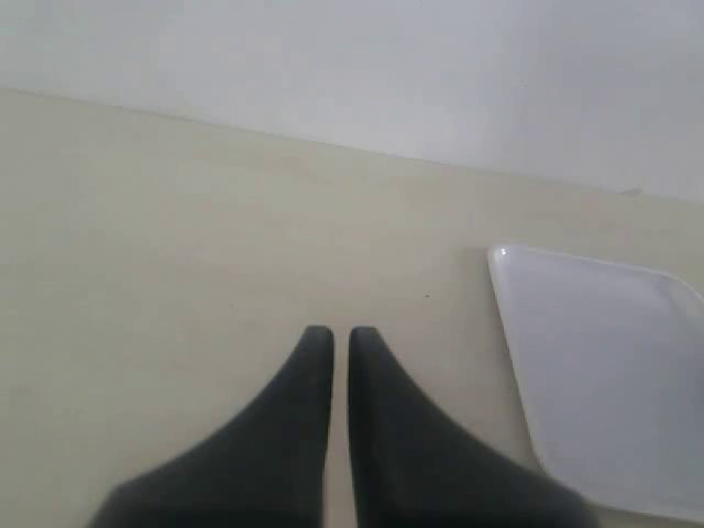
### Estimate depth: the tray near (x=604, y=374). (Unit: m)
approx. 0.387 m

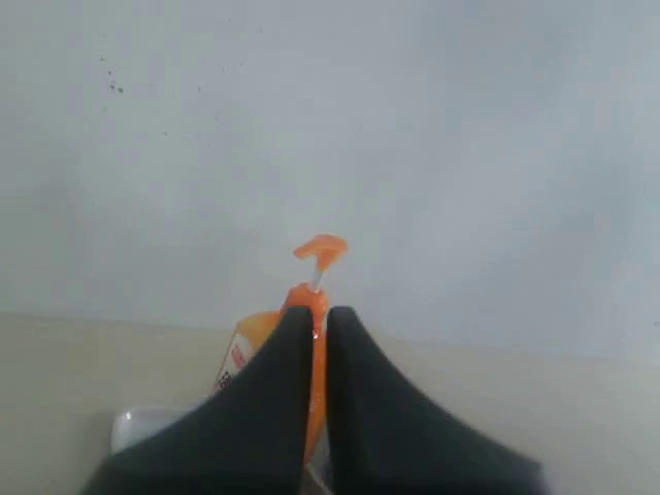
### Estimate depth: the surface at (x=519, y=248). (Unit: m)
approx. 0.938 m

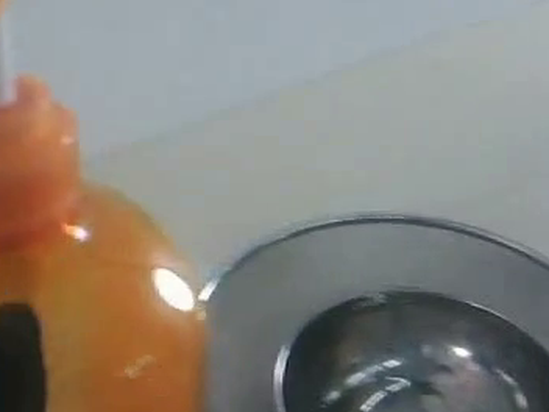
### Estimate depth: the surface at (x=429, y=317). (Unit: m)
approx. 0.430 m

